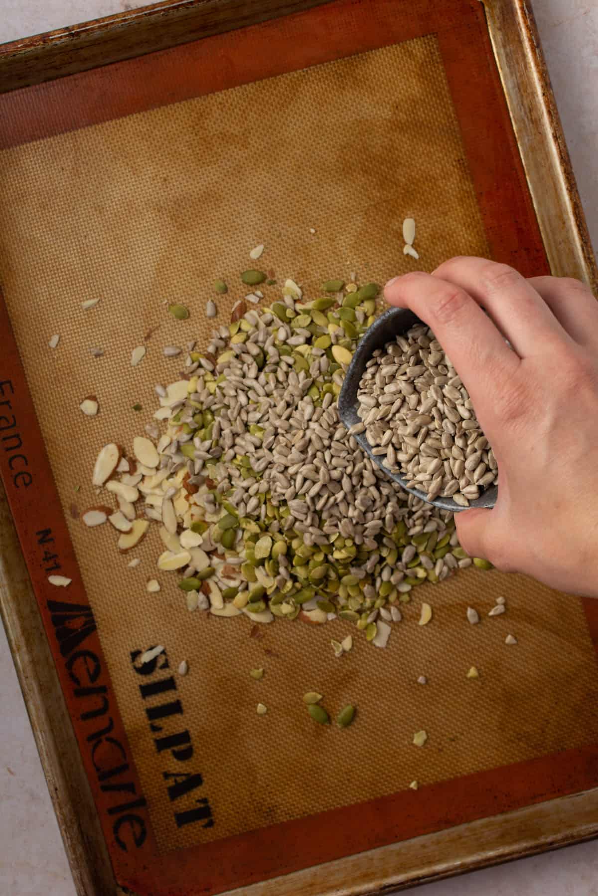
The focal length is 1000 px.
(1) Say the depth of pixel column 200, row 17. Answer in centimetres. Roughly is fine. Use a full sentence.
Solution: The distance between the lens and pixel column 200, row 17 is 55 cm.
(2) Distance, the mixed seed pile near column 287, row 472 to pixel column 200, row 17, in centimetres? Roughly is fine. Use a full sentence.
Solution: The 3D distance between the mixed seed pile near column 287, row 472 and pixel column 200, row 17 comes to 25 cm.
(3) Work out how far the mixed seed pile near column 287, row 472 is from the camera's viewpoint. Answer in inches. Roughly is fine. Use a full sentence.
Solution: The z-distance from the camera to the mixed seed pile near column 287, row 472 is 20 in.
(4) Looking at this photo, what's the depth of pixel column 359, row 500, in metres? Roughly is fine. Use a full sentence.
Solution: Pixel column 359, row 500 lies at roughly 0.51 m from the camera.
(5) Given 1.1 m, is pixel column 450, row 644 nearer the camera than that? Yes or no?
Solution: yes
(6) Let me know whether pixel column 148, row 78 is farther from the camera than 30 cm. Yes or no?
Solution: yes
